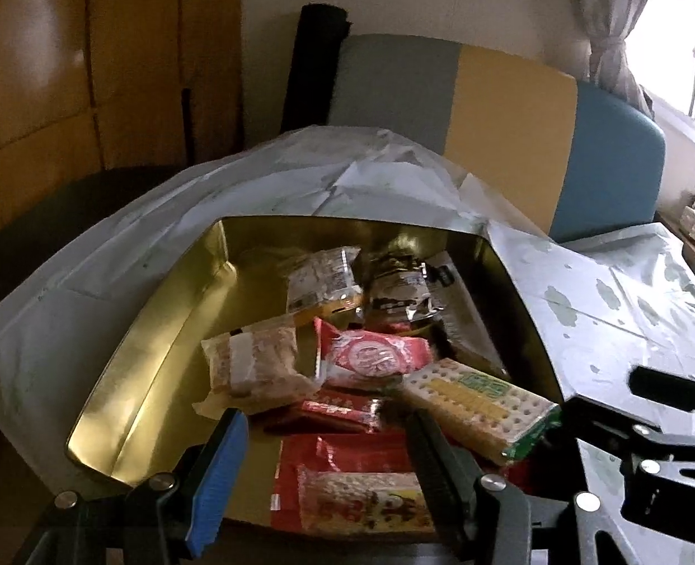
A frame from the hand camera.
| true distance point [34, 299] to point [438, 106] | 102.2 centimetres |
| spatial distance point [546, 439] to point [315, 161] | 63.1 centimetres |
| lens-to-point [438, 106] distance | 88.8 centimetres |
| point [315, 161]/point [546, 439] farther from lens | point [315, 161] |
